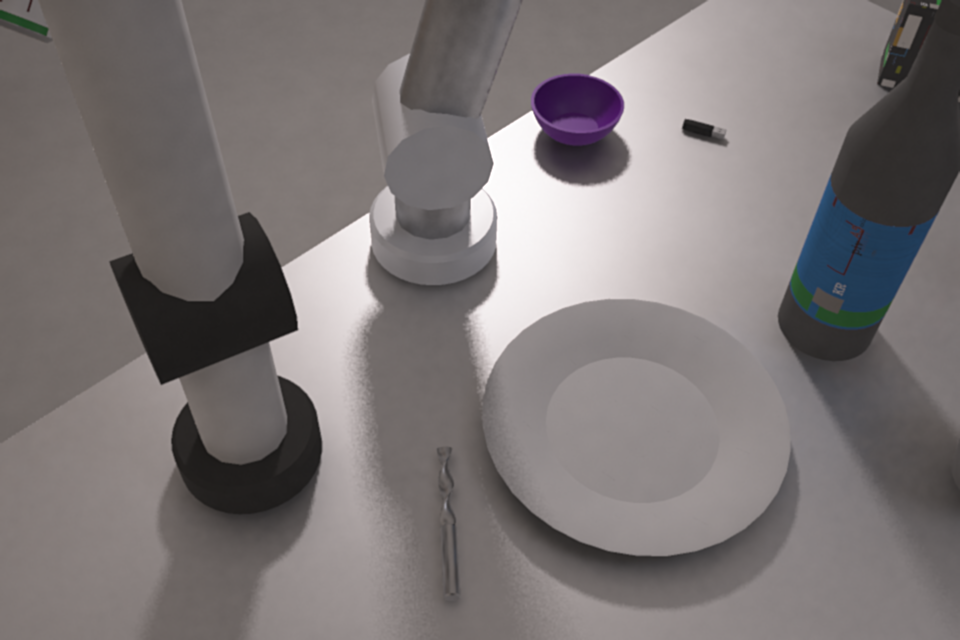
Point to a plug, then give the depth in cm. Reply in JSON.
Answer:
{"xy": [703, 129], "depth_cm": 95.1}

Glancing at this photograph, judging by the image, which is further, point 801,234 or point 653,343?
point 801,234

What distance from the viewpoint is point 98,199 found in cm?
188.6

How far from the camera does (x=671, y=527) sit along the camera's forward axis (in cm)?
67.7

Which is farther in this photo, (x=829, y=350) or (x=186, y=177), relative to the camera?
(x=829, y=350)

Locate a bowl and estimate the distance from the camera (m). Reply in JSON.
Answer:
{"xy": [577, 108], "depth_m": 0.971}

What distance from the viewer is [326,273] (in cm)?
83.7

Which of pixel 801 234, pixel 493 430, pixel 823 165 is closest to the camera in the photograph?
pixel 493 430

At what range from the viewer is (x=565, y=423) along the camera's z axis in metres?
0.74

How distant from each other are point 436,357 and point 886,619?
368 mm

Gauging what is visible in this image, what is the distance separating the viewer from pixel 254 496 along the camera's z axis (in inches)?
26.47

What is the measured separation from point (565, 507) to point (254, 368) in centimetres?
23.3

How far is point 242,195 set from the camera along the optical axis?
6.231ft

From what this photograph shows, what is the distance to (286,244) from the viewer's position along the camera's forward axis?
181.9 cm

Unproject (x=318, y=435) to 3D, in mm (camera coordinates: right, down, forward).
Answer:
(-114, 82, 702)

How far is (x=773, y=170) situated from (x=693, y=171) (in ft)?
0.25

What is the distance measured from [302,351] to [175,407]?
0.10 m

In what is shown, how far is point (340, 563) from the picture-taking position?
0.67 m

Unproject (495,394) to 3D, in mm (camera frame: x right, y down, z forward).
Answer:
(12, 55, 739)
